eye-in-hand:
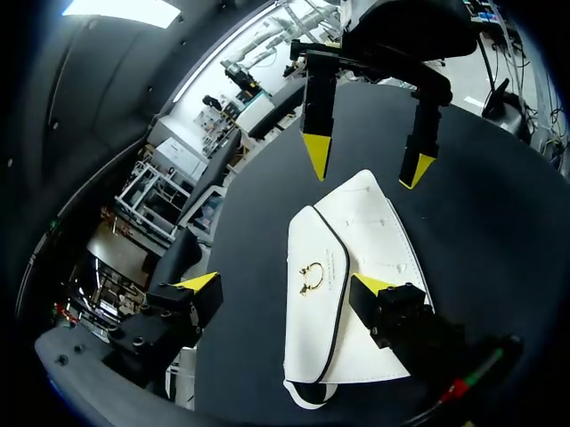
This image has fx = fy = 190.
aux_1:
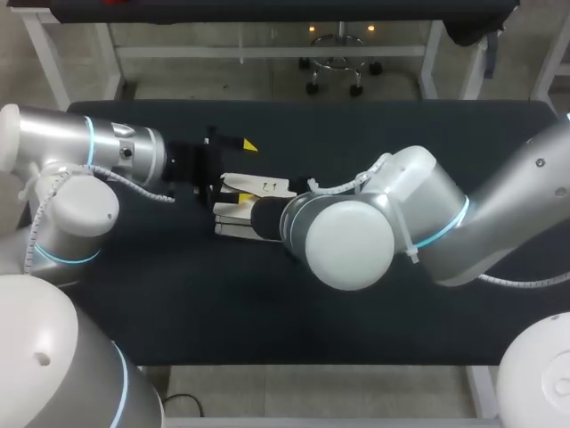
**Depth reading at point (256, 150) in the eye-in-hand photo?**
Around 4.52m.

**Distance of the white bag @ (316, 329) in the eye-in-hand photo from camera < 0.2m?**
Yep.

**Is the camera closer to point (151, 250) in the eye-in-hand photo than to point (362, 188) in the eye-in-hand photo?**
Nope.

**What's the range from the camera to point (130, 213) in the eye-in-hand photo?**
Around 2.43m.

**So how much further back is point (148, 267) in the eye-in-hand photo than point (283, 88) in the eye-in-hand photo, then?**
Around 1.82m.

